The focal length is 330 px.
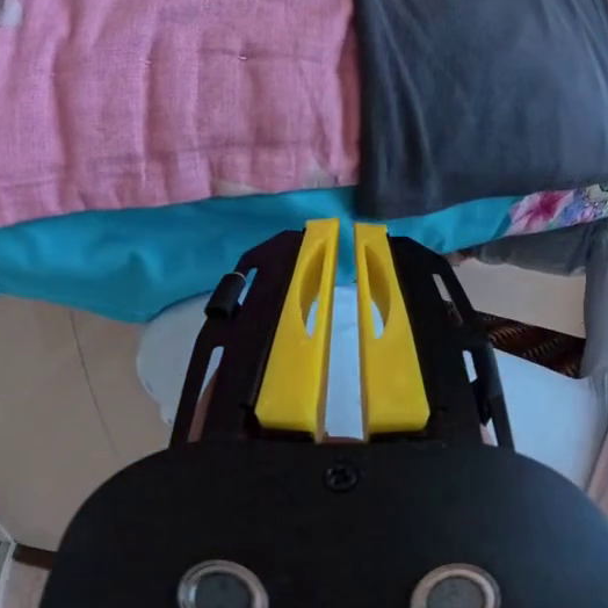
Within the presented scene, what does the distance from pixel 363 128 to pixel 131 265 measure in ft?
0.484

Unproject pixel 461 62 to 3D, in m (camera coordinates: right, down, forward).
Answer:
(0.098, -0.150, 0.151)

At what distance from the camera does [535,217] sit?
283mm

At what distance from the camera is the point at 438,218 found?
0.221 meters

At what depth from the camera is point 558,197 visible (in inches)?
10.34

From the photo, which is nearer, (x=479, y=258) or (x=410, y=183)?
(x=410, y=183)

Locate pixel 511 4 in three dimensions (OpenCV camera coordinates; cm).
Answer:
(16.2, -23.1, 14.7)

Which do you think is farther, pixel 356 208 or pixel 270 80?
pixel 356 208

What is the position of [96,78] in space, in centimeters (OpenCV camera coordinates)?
(-10.1, -9.4, 11.0)

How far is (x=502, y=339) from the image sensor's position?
47.5cm

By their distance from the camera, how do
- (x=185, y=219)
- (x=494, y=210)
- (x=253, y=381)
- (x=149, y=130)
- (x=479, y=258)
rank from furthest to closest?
(x=479, y=258), (x=494, y=210), (x=185, y=219), (x=149, y=130), (x=253, y=381)

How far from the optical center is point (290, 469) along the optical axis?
5.6cm

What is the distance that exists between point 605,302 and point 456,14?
45.3 cm

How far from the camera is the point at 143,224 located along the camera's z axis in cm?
15.9

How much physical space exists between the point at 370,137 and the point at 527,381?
0.243 metres

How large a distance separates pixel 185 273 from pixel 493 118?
22.3 cm

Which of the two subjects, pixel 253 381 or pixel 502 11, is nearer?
pixel 253 381

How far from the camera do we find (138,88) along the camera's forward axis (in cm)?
11.9

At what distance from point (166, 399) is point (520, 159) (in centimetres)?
29.7

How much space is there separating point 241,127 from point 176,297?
0.096 m

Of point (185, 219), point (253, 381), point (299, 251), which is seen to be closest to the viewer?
point (253, 381)

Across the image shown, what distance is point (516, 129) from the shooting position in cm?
18.2

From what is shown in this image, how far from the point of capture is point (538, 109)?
0.181m
